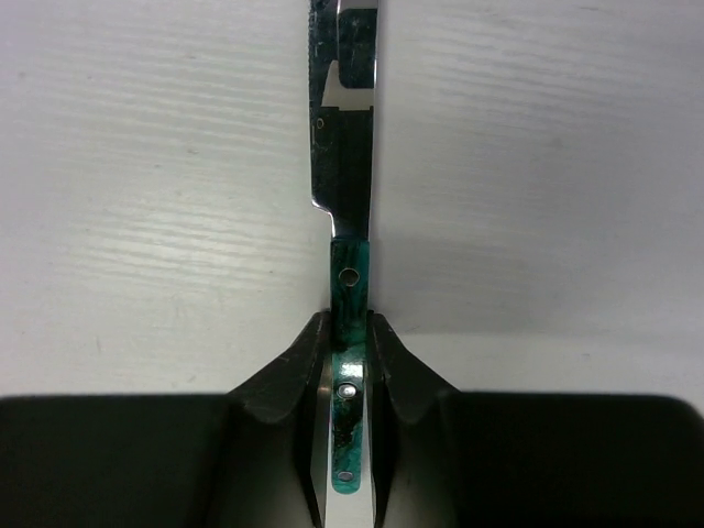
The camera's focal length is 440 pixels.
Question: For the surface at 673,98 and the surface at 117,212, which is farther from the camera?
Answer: The surface at 117,212, by depth.

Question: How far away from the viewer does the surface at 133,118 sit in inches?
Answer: About 4.8 in.

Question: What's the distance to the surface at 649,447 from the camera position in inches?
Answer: The depth is 1.2 in.

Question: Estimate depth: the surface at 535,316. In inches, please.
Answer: The depth is 5.7 in.

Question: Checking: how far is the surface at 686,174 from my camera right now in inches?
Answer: Roughly 4.8 in.

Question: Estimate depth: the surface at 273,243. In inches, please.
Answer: I'd estimate 5.4 in.

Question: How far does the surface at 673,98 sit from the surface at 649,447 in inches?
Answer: Around 4.7 in, point to point.

